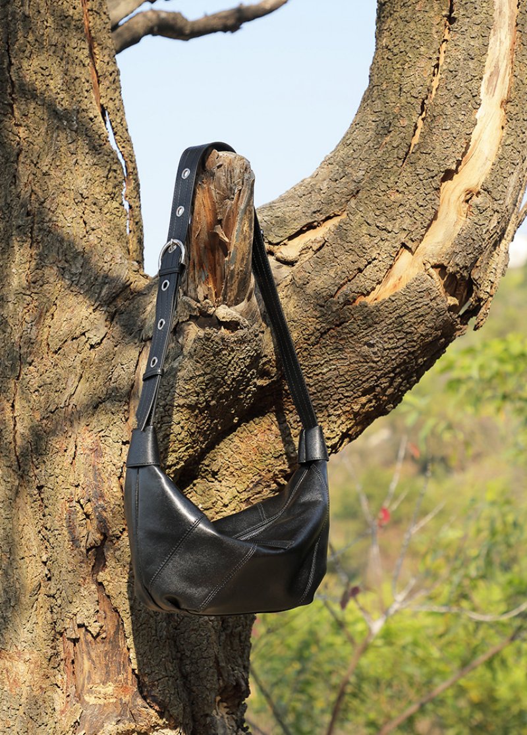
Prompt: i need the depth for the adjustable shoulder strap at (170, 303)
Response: Roughly 1.53 m from the viewpoint.

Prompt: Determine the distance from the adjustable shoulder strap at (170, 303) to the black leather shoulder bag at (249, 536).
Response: I'd say 0.33 m.

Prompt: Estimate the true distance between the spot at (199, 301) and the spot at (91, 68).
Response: The distance is about 0.44 m.

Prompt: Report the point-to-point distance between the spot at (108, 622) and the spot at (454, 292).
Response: ~0.70 m

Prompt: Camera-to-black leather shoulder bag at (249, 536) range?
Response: 1.55 m, roughly.

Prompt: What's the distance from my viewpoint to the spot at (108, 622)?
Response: It's 1.59 m away.

